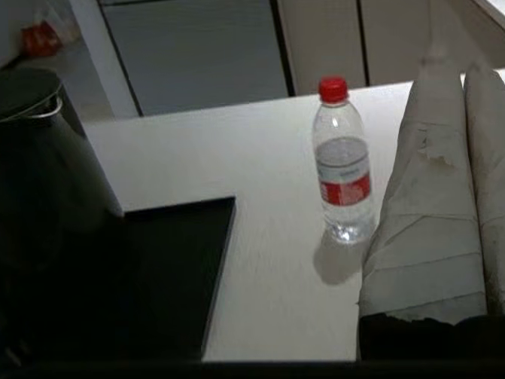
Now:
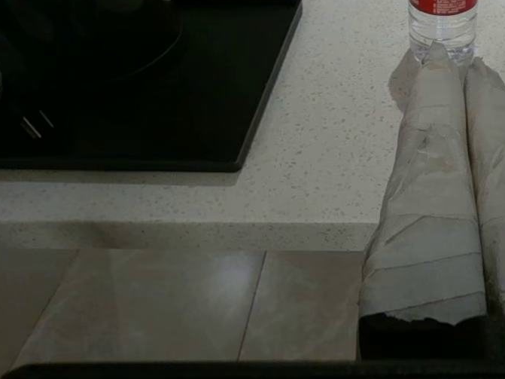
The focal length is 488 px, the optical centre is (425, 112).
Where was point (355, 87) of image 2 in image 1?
[287, 268]
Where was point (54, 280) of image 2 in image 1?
out of view
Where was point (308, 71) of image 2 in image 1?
[248, 261]
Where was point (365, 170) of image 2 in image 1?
[303, 337]
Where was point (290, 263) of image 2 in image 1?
out of view
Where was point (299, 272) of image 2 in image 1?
out of view
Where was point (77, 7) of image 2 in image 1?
[59, 247]
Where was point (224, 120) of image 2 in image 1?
[184, 316]
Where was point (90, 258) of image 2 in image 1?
out of view
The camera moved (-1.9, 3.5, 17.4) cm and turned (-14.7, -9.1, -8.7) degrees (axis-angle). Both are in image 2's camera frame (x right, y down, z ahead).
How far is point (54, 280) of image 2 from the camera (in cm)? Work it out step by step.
Match in image 1: out of view, so can't triangulate
Depth: about 116.9 cm
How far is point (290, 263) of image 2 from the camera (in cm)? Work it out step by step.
Match in image 1: out of view, so can't triangulate
Depth: about 120.4 cm
